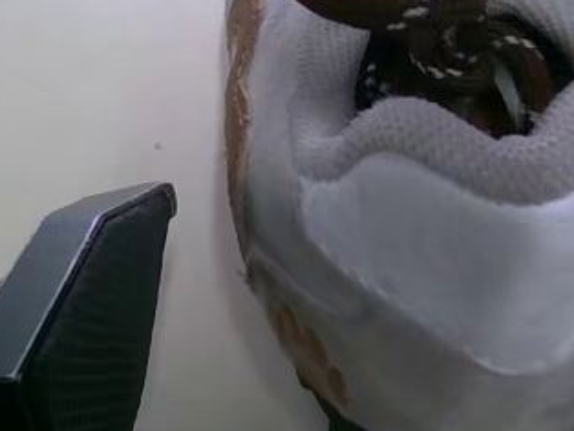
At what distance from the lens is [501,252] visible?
2.54 inches

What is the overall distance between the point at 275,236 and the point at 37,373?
1.02 inches

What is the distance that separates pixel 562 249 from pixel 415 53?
0.026 m

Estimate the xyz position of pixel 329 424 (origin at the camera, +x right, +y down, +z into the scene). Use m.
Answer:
(0.006, 0.028, 0.096)

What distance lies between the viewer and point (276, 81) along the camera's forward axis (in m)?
0.079

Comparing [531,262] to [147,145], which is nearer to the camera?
[531,262]

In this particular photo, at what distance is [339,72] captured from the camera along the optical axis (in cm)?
7.7

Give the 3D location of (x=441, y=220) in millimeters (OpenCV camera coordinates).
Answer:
(14, 0, 65)

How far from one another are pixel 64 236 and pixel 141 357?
0.018 m

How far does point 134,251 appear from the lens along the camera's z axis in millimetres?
88

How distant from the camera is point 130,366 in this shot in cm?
8.4

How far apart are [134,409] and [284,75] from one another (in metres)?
0.041

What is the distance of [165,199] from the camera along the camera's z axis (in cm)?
9.8

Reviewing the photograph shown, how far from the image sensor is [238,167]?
82 millimetres

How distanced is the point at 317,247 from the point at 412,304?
0.011m

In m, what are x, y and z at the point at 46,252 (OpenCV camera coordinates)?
(-0.025, 0.004, 0.076)

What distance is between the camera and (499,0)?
0.080m

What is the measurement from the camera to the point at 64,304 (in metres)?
0.070

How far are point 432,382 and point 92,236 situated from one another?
0.039 meters
